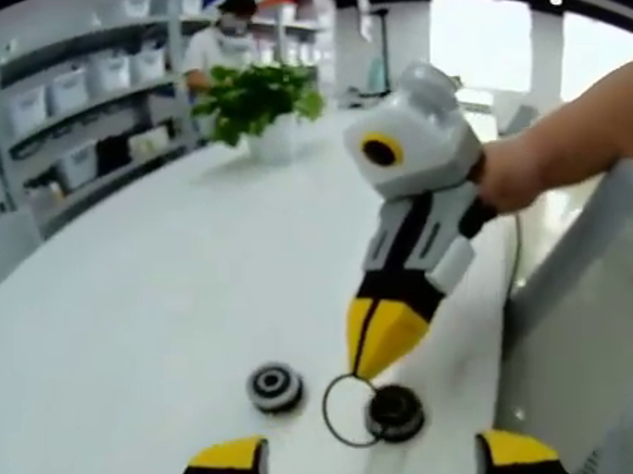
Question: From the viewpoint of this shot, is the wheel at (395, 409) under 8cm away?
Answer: no

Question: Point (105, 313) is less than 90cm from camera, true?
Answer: yes

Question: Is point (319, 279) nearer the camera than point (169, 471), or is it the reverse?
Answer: point (169, 471)

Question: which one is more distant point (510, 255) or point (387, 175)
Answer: point (510, 255)

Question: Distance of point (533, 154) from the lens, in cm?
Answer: 19.5cm

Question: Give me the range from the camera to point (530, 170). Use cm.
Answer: 19.5cm

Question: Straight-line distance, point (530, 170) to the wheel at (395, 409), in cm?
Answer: 20.1cm

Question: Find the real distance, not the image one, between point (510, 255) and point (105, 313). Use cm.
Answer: 56.6cm

